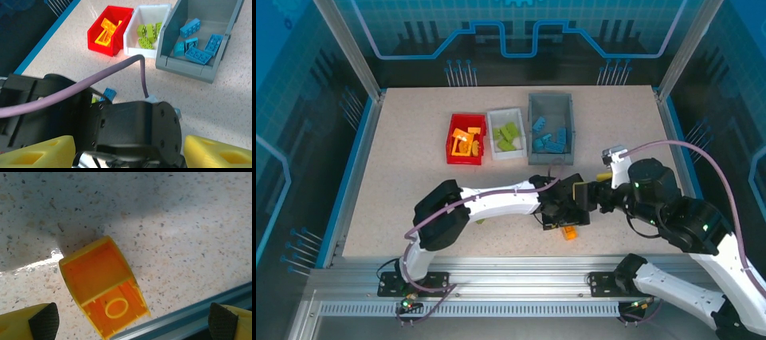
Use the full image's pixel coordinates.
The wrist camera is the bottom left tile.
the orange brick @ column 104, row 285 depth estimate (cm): 9.4
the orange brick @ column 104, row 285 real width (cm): 3.0
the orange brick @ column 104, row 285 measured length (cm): 5.1
